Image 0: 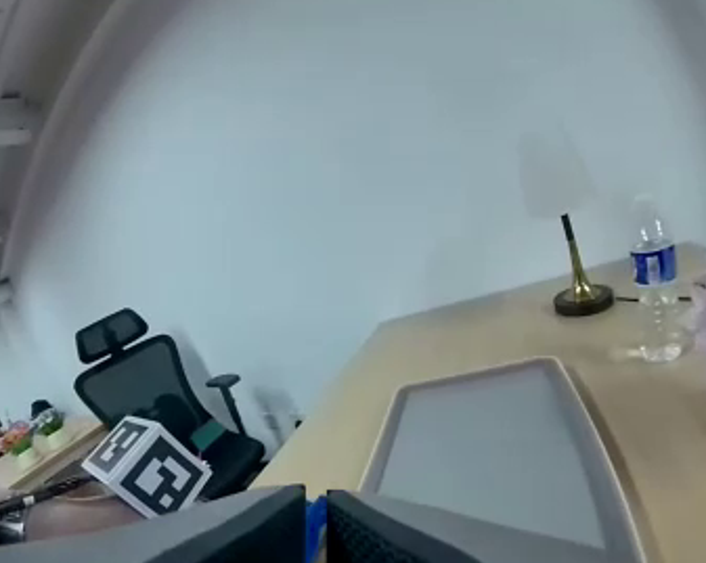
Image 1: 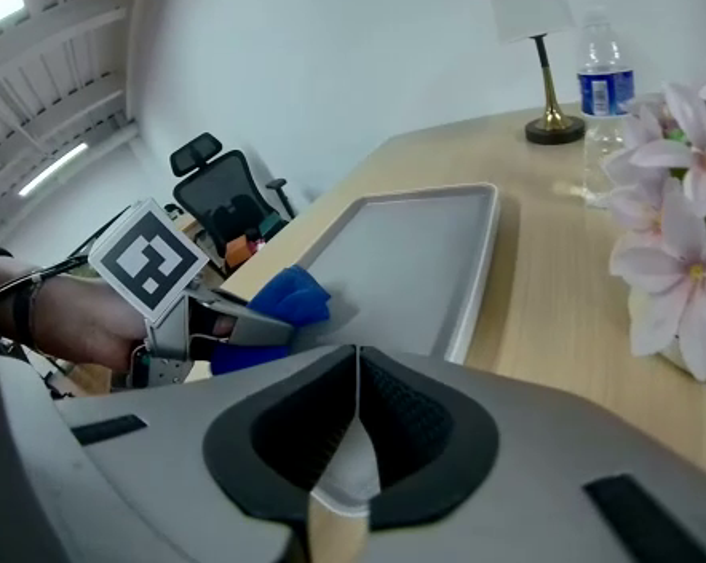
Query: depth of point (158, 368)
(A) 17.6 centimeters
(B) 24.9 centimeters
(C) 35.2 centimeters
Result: A
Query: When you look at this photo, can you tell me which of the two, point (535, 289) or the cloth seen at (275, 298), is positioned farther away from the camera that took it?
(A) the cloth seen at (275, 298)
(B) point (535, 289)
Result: A
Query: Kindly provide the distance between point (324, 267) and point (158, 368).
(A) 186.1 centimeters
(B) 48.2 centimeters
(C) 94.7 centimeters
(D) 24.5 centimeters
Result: D
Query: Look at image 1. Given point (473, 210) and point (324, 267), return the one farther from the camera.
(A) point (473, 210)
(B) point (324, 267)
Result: B
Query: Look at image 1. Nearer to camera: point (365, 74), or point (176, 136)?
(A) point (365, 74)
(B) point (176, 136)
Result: A
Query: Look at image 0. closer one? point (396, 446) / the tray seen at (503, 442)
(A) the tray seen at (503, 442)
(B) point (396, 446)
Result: A
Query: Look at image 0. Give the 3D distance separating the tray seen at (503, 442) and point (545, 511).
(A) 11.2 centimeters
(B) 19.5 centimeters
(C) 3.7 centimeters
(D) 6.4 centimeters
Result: A
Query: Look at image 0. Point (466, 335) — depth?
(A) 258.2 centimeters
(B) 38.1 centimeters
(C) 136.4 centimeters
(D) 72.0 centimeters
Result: D
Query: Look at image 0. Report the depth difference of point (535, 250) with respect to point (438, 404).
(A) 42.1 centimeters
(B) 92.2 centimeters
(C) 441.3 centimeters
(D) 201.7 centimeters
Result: A
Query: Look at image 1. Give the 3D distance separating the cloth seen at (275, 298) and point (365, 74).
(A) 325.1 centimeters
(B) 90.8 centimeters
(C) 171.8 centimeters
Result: B
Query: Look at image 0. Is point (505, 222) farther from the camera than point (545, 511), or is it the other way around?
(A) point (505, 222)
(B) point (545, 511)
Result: A
